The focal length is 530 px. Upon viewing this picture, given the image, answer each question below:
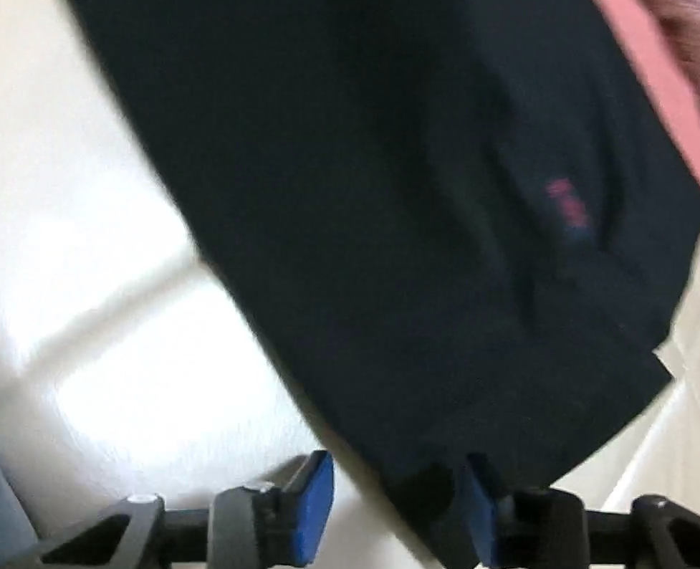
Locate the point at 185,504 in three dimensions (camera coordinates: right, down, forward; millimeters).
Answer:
(-53, 67, 153)

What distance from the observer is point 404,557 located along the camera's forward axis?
0.185 m

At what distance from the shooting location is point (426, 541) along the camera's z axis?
0.184 m

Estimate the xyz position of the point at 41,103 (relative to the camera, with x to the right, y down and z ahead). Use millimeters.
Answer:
(-109, -65, 160)

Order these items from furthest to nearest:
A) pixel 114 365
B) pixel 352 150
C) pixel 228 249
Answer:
pixel 352 150 → pixel 228 249 → pixel 114 365

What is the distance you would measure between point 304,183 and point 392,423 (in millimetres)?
93

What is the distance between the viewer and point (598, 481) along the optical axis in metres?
0.240

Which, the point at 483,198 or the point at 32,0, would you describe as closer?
the point at 32,0

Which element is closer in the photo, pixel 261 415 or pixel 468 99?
pixel 261 415

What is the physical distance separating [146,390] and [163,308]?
0.027m

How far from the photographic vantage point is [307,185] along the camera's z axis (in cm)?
19.7

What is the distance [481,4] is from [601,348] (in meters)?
0.203

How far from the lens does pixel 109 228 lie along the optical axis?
16.2 cm

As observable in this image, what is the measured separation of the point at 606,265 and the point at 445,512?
168mm

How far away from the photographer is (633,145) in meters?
0.320

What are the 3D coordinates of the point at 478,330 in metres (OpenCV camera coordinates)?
(0.053, 0.019, 0.218)

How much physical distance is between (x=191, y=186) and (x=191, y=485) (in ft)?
0.322

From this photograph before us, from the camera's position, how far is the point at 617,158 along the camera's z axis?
0.304 metres

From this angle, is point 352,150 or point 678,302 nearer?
point 352,150

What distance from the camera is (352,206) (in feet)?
0.666

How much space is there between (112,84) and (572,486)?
0.862 ft

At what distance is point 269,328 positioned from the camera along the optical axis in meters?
0.179

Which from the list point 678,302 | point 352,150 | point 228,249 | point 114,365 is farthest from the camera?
point 678,302
